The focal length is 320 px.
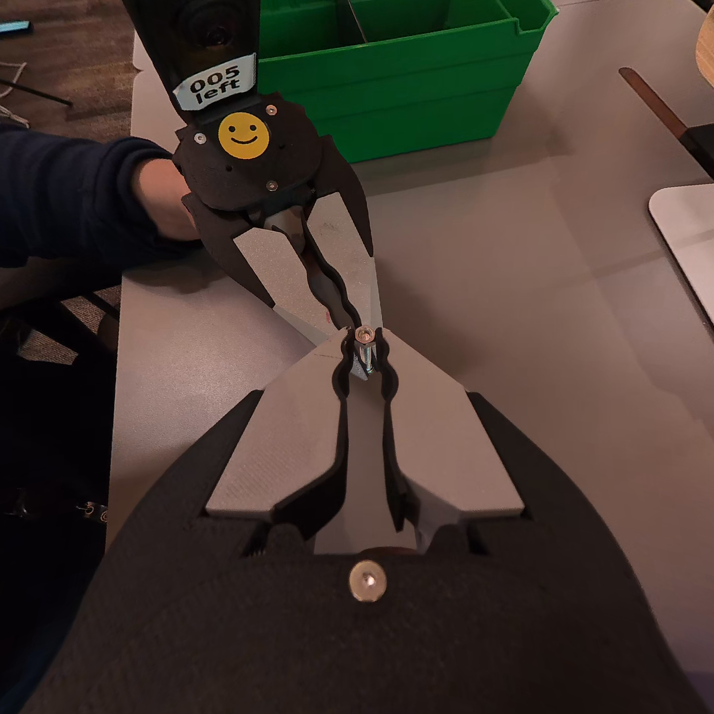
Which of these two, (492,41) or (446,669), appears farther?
(492,41)

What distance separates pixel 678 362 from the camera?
244 mm

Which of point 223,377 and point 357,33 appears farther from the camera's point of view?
point 357,33

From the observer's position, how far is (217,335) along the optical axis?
0.27 metres

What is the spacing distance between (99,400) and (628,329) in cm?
52.6

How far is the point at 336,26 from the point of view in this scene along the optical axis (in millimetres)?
383

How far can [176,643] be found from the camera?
1.70 inches

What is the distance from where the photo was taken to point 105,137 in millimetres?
1537

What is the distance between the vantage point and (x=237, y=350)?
26.5 centimetres

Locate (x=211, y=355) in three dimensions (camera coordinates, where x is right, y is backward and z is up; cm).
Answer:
(-11.8, -26.4, 0.1)

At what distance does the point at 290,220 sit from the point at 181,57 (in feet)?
0.27

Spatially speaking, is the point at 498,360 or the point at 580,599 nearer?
the point at 580,599

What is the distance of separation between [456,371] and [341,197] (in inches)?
5.91

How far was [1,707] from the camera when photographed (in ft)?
0.81

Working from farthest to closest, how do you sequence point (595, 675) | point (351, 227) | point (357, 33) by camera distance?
point (357, 33), point (351, 227), point (595, 675)

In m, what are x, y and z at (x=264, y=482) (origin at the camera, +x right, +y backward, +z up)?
(-0.020, -0.069, -0.027)

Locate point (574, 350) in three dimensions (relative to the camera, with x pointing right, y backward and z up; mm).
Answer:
(174, -252, 5)

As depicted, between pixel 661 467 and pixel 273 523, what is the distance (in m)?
0.28

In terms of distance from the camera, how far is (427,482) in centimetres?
6.8

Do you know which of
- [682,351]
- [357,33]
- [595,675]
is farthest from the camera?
[357,33]

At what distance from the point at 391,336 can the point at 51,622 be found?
1.201 feet

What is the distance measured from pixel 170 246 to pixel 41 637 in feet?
1.08

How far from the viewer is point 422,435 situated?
80mm
